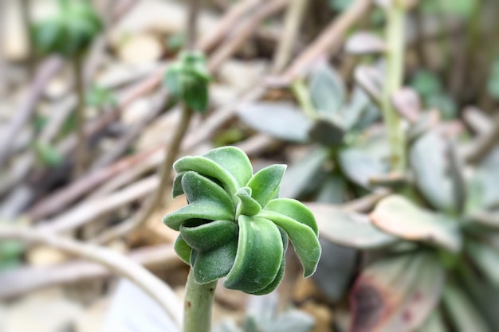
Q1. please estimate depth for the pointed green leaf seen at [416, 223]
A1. 0.452 m

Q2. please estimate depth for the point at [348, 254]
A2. 0.490 m

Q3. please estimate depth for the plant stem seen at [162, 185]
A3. 0.449 m

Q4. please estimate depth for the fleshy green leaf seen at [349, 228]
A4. 0.447 m

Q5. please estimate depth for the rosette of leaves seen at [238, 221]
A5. 0.284 m

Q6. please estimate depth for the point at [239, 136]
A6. 0.591 m

